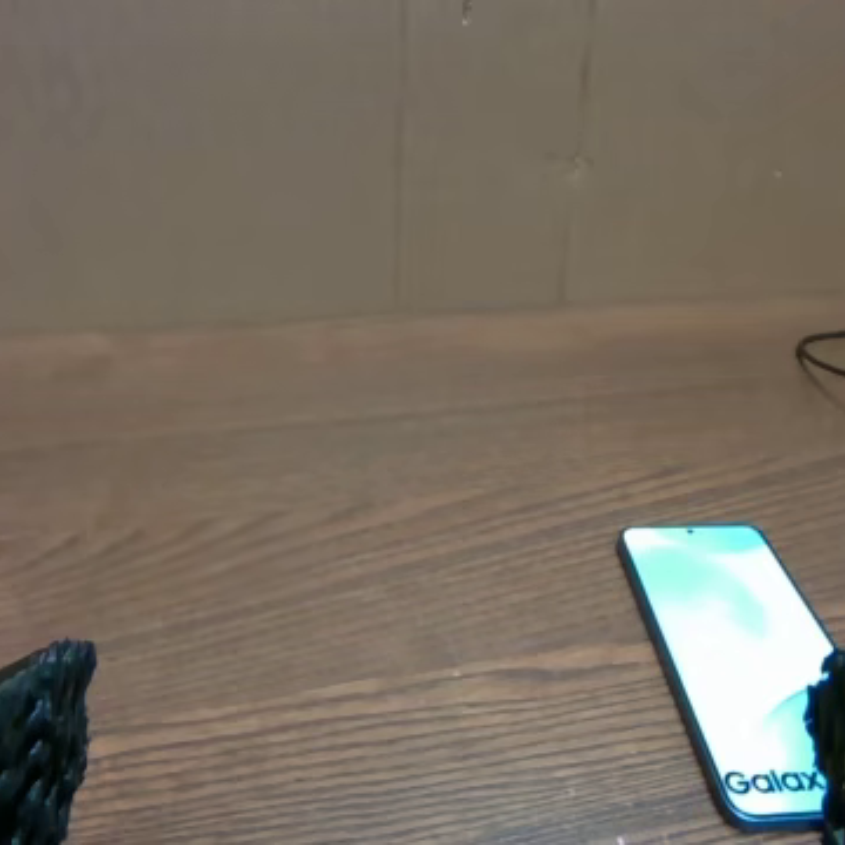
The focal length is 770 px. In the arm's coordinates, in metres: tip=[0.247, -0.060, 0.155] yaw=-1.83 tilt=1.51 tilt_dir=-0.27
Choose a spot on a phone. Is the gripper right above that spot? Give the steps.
Phone: at (740, 637)
Going straight down, the gripper lands: below the image
Gap right in the image ≈ 0.130 m
Gap up in the image ≈ 0.171 m
Image right, in the arm's axes = (cos(yaw), sin(yaw)) = (cos(-1.83), sin(-1.83)) = (-0.256, -0.967)
Image up, in the arm's axes = (-sin(yaw), cos(yaw)) = (0.967, -0.256)
Move = gap right · image right + gap up · image up = 0.130 · (-0.256, -0.967) + 0.171 · (0.967, -0.256) = (0.132, -0.169) m
Target = tip + move = (0.247, -0.060) + (0.132, -0.169) = (0.379, -0.229) m
Distance to move = √(0.132² + (-0.169)²) = 0.214 m
Lined up (within 0.02 m)? 0.214 ≥ 0.02, so no
